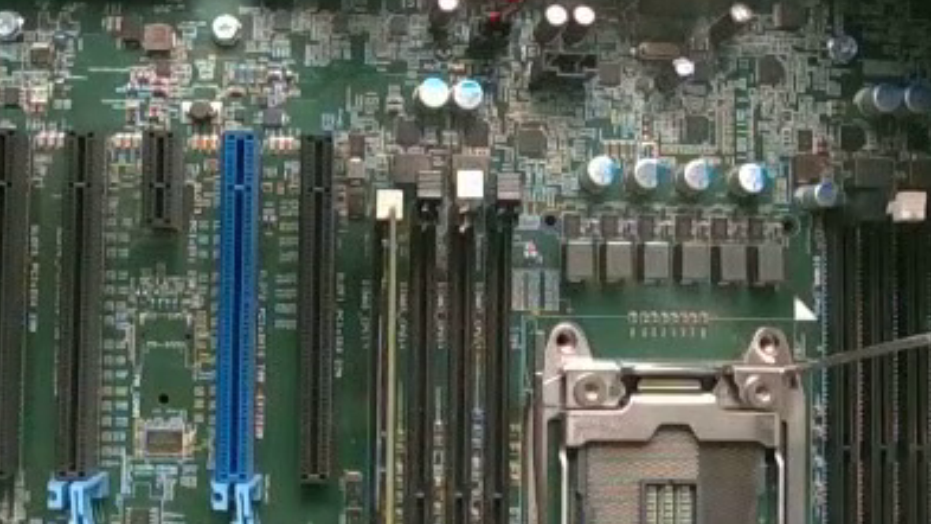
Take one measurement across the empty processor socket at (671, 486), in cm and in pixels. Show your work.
Real span ≈ 6.8 cm
Opposite edges: (560, 486), (806, 486)
Span in the image = 806 - 560 = 246 px
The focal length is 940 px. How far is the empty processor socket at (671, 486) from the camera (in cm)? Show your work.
Distance from the camera = focal length × real span / span in the image = 940 × 6.8 / 246 = 26.0 cm
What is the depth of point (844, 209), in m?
0.249
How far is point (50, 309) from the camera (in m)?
0.248
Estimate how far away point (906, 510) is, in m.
0.253
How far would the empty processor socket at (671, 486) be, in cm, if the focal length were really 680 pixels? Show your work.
Distance from the camera = focal length × real span / span in the image = 680 × 6.8 / 246 = 18.8 cm
